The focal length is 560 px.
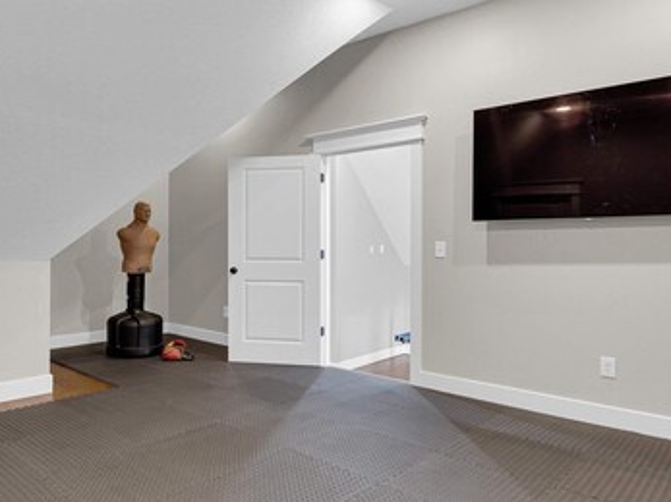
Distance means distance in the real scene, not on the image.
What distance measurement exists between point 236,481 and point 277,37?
2.62m

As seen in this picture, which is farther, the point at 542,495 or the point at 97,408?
the point at 97,408

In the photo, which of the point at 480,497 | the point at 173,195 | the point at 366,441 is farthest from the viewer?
the point at 173,195

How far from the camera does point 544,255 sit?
155 inches

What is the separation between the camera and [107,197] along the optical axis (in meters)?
3.66

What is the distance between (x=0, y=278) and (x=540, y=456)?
357 cm

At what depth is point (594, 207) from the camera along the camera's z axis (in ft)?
12.2

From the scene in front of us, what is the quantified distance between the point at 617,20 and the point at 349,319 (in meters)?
2.98

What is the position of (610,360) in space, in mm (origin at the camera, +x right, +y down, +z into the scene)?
(1606, 665, 3729)

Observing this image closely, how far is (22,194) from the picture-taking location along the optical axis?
318 cm

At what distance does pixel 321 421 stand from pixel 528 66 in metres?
2.71

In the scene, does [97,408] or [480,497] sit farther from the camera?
[97,408]

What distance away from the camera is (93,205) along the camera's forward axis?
12.0 ft

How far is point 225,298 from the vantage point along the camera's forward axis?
596 cm

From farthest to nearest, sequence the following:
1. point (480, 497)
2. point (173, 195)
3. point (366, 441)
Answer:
point (173, 195)
point (366, 441)
point (480, 497)

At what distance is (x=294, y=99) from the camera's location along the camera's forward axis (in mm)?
5283

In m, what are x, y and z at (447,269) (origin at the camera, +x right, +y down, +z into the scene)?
(0.78, 0.14, 4.35)

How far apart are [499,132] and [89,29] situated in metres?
2.73

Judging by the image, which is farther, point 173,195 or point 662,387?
point 173,195

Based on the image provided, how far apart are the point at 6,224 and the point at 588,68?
150 inches

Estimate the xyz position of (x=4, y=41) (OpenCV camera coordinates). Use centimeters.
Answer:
(-155, -99, 238)

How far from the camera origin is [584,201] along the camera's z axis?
3.75 meters

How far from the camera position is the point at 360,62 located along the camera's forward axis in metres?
4.81
